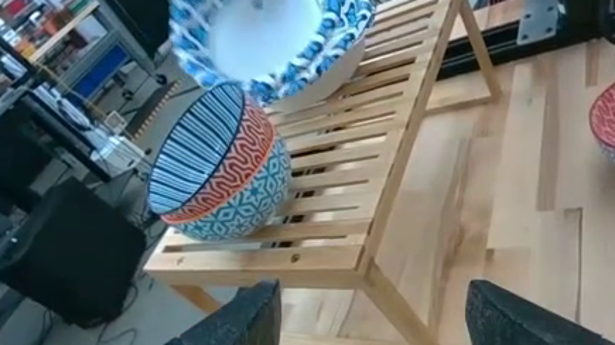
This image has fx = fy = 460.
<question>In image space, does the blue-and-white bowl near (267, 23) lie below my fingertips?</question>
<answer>no</answer>
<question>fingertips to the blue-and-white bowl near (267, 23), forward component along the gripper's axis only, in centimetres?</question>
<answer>43.3 centimeters</answer>
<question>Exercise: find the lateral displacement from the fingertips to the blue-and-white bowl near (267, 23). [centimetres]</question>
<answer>left 8.2 centimeters</answer>
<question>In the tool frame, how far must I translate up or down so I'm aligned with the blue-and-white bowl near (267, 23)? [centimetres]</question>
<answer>up 8.6 centimeters</answer>
